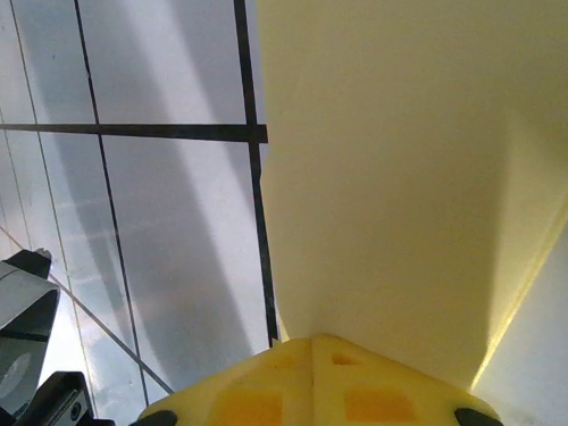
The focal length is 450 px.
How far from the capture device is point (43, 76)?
21.5 centimetres

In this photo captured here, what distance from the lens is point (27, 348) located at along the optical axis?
0.114m

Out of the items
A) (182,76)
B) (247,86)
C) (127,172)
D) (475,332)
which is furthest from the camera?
(127,172)

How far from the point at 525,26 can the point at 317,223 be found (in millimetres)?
47

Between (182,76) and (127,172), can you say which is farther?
(127,172)

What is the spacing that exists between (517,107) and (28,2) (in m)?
0.230

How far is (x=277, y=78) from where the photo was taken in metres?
0.083

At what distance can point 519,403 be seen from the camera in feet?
0.208

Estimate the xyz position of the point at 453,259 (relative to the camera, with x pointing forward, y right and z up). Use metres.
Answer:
(0.063, 0.024, -0.007)

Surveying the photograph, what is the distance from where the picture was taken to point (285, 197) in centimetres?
8.9

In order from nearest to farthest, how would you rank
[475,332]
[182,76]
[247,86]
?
[475,332] < [247,86] < [182,76]

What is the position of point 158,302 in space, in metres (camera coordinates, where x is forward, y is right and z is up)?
(0.164, -0.045, -0.032)

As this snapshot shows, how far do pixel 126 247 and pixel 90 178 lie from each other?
4.0 centimetres

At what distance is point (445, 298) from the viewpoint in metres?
0.066

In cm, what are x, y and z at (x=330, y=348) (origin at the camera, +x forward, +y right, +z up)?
(8.4, 0.9, -2.5)

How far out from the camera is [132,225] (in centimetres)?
16.7

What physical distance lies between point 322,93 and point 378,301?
0.119 feet

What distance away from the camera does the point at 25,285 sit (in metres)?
0.103

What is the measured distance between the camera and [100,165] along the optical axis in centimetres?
18.0

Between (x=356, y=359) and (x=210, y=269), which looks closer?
(x=356, y=359)

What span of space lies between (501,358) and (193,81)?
0.089 meters

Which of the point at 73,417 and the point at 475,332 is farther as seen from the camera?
the point at 73,417
